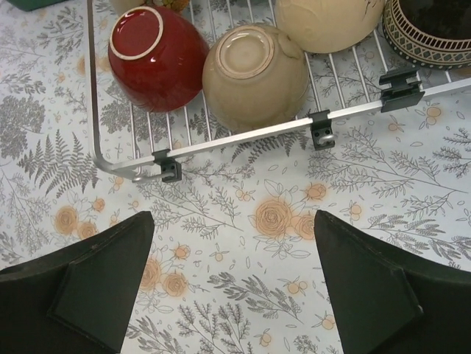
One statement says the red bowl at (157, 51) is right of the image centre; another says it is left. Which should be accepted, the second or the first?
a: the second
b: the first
a
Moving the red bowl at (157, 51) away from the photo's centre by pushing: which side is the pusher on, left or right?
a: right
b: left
a
